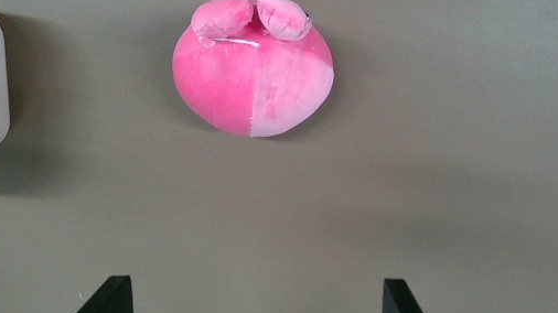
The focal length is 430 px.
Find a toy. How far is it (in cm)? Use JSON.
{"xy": [251, 61], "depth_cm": 43.8}
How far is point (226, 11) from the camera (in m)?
0.386
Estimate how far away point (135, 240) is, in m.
0.634
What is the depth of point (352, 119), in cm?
59.5
